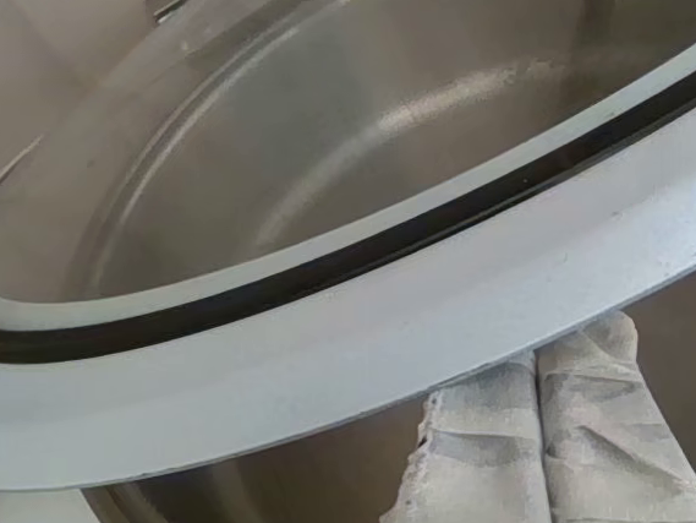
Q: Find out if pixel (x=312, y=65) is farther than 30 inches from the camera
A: no
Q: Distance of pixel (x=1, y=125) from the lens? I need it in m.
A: 0.43 metres
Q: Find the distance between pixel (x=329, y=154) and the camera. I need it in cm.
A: 37 centimetres
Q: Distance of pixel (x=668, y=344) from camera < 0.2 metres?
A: no
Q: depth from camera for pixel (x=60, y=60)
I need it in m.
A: 0.42 metres
